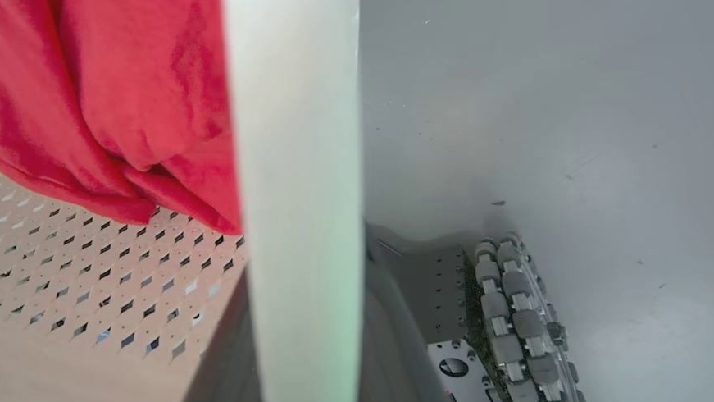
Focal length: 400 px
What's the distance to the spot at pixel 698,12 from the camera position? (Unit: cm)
32.9 cm

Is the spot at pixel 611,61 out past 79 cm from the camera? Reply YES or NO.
NO

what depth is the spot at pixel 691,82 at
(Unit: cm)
35.2 cm

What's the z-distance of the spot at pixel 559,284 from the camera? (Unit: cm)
46.4 cm

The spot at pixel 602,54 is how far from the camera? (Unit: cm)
35.5 cm

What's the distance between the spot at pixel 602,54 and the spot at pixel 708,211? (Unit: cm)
18.0 cm

